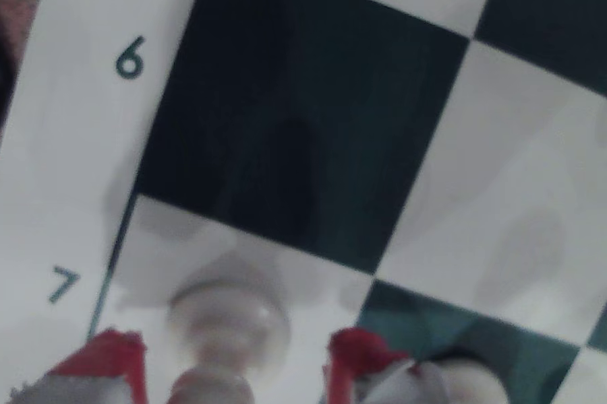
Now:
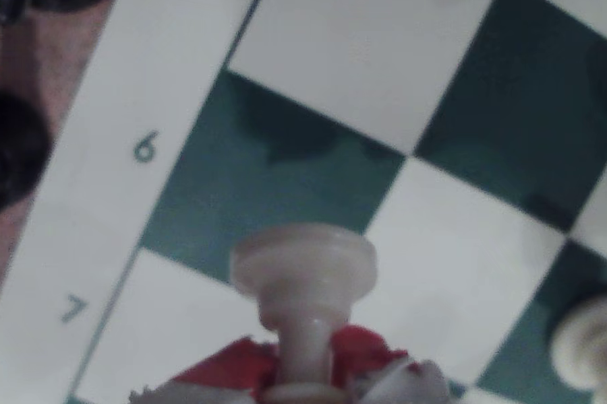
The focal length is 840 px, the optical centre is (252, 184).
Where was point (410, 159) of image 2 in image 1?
[472, 44]
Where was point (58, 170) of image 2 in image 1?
[23, 101]
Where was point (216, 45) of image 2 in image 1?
out of view
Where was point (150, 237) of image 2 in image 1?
[147, 178]
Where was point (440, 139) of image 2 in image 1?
[506, 16]
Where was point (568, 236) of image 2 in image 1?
out of view
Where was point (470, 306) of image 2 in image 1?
[570, 237]
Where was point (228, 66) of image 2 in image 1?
out of view
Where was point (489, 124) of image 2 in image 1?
out of view
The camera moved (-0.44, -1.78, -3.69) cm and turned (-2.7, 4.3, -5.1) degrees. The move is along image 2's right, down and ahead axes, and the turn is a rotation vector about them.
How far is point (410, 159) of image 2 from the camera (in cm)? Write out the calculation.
Same point in image 1: (472, 44)
Lens distortion: too large to triangulate
Depth by eye ≈ 14.9 cm
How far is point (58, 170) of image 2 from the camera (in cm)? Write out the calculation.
Same point in image 1: (23, 101)
Lens distortion: too large to triangulate
Depth by eye ≈ 15.0 cm
